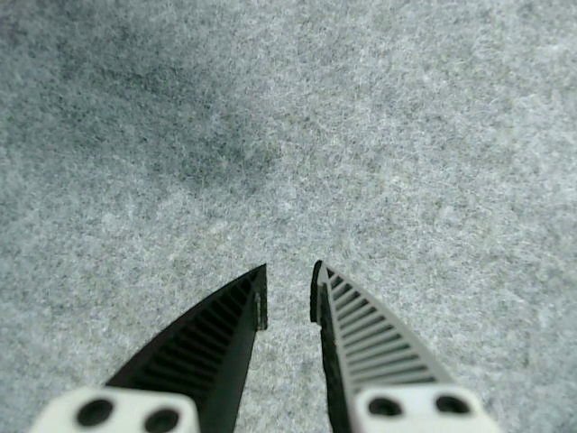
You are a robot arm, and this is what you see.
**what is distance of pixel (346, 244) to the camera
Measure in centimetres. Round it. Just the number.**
16

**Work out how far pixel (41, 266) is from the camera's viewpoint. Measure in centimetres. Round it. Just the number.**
16

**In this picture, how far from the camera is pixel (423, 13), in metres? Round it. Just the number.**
0.15

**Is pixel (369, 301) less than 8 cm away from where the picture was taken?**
No

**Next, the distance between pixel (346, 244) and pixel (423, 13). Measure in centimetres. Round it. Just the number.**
9

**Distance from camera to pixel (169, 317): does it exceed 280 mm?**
No

